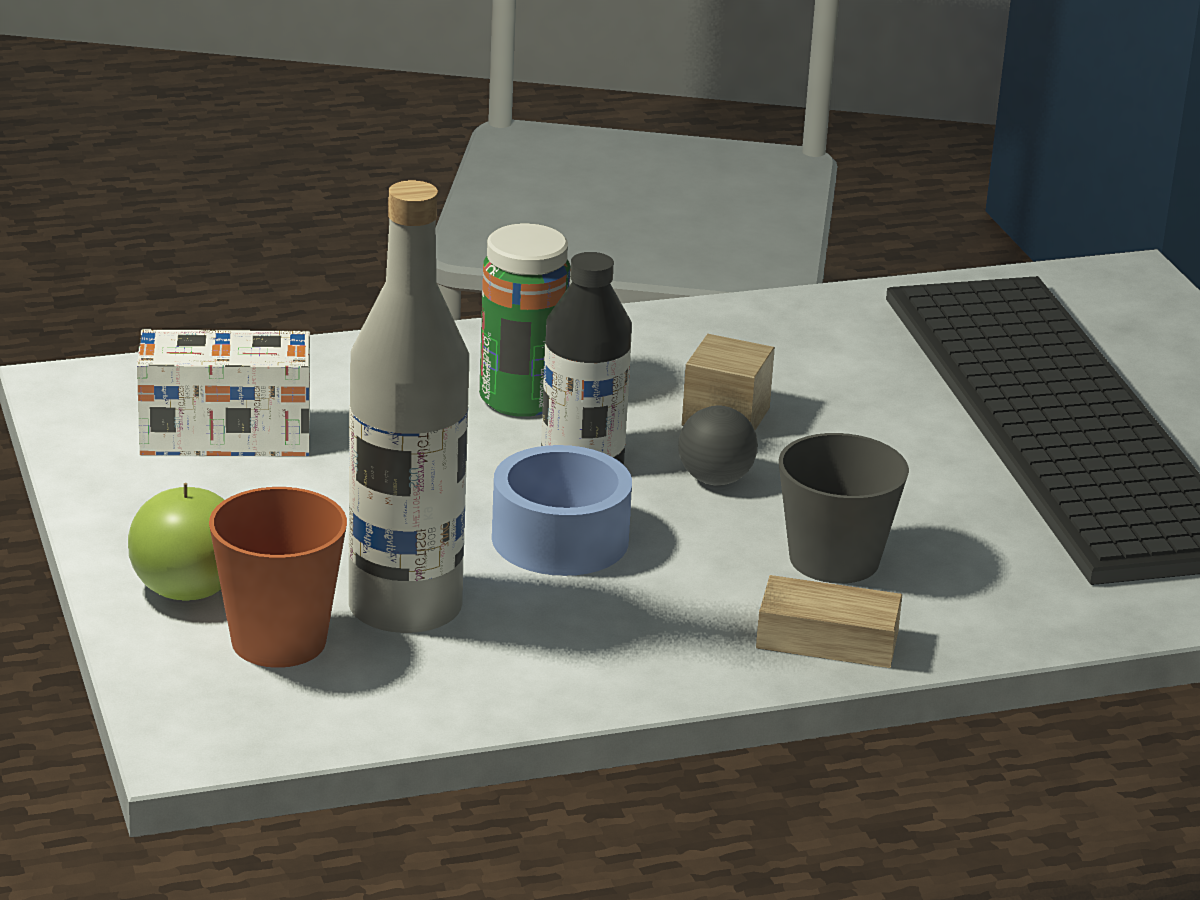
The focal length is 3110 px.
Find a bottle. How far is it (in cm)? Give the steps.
Pixel: (587, 362)
Endpoints: (582, 446), (593, 252)
Size in pixels = sqrt((593 - 582)**2 + (446 - 252)**2) = 194 px
True size ~ 14.0 cm
Distance = focal length * true size / size in pixels = 3110 * 14.0 / 194 = 224.4 cm
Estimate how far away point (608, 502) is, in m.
2.101
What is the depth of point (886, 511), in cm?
208.9
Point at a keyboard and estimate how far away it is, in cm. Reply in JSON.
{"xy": [1062, 425], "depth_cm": 229.0}
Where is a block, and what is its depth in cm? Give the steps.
Pixel: (829, 621)
Endpoints: (759, 611), (897, 631)
Size in pixels = sqrt((897 - 759)**2 + (631 - 611)**2) = 139 px
True size ~ 9.1 cm
Distance = focal length * true size / size in pixels = 3110 * 9.1 / 139 = 203.6 cm
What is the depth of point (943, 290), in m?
2.475
